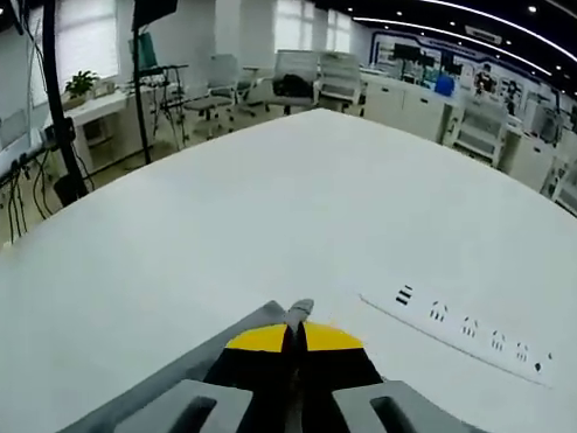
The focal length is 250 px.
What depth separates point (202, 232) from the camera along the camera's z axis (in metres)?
0.289

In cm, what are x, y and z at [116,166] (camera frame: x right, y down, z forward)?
(-181.8, -52.8, 211.6)

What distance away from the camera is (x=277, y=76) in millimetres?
2265

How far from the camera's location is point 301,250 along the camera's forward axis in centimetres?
27.3

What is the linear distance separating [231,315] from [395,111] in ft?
7.918

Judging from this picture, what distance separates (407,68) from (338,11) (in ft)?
7.978

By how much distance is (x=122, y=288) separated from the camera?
211 mm

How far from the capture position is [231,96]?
2.615 m

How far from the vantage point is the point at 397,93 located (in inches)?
77.48

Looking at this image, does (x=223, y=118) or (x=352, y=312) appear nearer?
(x=352, y=312)

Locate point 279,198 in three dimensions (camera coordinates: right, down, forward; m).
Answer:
(-0.012, -0.025, 0.352)

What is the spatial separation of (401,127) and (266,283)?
2.364 m

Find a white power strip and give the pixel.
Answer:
(461,336)

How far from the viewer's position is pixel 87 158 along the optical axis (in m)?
1.896

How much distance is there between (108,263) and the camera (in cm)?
23.5

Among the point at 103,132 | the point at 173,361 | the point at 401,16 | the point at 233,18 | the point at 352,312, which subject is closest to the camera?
the point at 173,361

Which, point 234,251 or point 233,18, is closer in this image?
point 234,251

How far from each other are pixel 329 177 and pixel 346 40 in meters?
6.787
